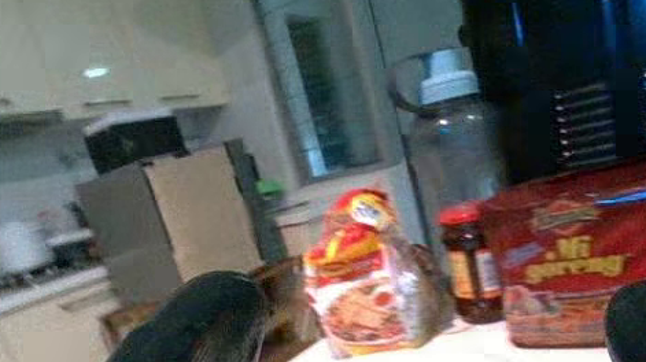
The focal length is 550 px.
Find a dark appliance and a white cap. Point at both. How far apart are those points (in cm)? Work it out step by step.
Dark appliance: at (593, 33), depth ≈ 52.9 cm
White cap: at (446, 81), depth ≈ 53.0 cm
Offset across the image ≈ 14.9 cm
Depth offset = 53.0 - 52.9 = 0.1 cm
Straight-line distance = √(offset across the image² + depth offset²) = √(14.9² + 0.1²) = 14.9 cm
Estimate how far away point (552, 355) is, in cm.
40.7
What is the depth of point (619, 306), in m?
0.094
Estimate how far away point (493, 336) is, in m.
0.470
